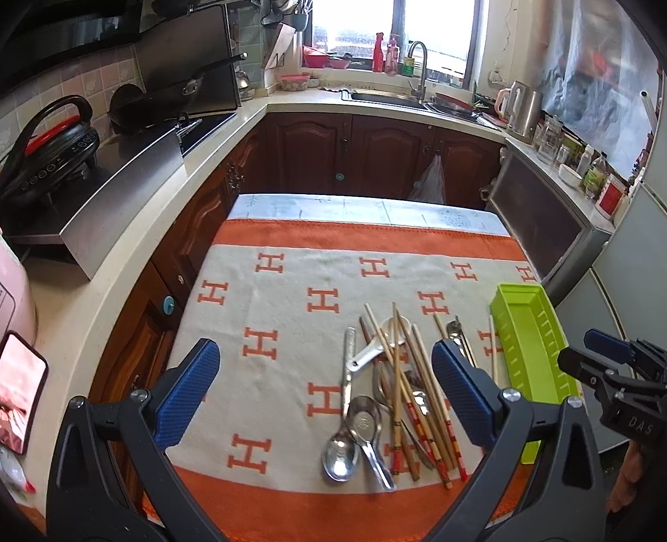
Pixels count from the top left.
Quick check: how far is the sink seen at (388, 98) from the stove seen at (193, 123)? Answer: About 93.4 cm, straight-line.
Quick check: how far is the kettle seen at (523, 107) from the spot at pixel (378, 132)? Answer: About 77.7 cm, straight-line.
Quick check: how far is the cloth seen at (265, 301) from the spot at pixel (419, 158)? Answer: About 98.1 cm, straight-line.
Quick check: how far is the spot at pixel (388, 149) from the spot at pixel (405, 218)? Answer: About 63.0 cm, straight-line.
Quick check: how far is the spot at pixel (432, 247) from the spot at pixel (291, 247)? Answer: About 26.8 cm, straight-line.
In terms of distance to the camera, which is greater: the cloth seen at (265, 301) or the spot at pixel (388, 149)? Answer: My answer is the spot at pixel (388, 149).
